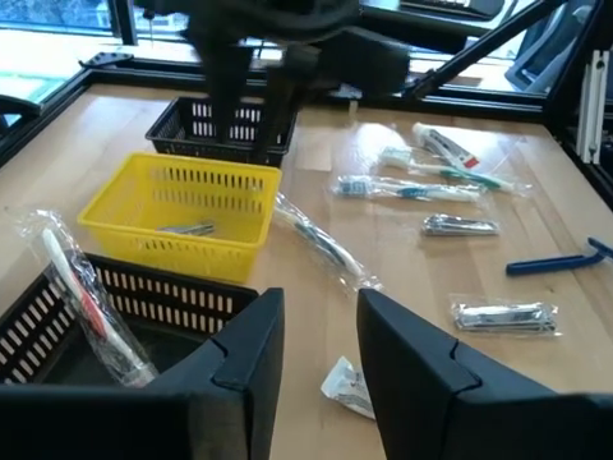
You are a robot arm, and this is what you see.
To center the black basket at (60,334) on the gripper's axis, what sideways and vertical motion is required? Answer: 0.172 metres left and 0.116 metres down to line up with the black basket at (60,334).
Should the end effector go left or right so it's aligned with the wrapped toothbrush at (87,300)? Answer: Going by the photo, left.
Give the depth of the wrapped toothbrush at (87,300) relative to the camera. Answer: That's 0.278 metres.
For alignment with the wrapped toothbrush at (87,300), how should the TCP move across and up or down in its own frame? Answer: In the gripper's own frame, pointing the fingers straight at the wrapped toothbrush at (87,300) calls for a shift of 0.141 metres left and 0.082 metres down.
